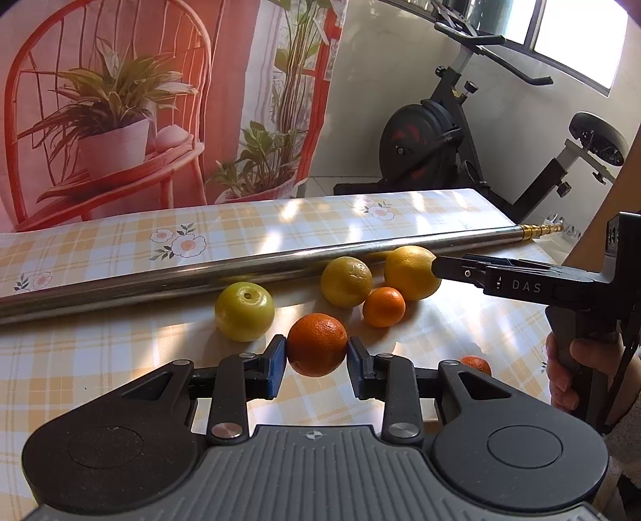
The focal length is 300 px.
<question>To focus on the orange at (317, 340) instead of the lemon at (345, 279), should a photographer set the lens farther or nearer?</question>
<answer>nearer</answer>
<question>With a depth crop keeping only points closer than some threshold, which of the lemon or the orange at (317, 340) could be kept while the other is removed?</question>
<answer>the orange</answer>
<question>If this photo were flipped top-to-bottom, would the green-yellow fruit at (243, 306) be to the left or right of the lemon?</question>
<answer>left</answer>
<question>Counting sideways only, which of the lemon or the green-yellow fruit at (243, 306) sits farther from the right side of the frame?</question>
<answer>the green-yellow fruit</answer>
